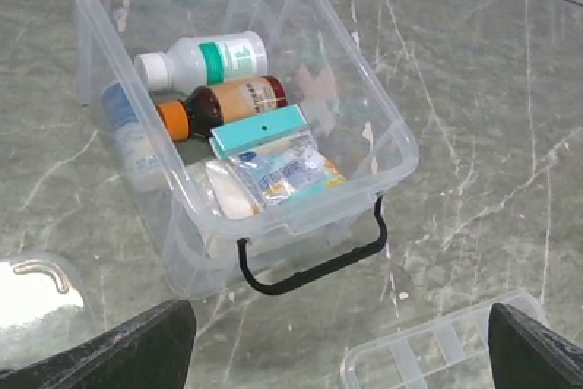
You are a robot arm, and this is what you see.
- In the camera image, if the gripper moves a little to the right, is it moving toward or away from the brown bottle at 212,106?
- Away from
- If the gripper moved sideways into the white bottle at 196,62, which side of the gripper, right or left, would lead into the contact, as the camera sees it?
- Left
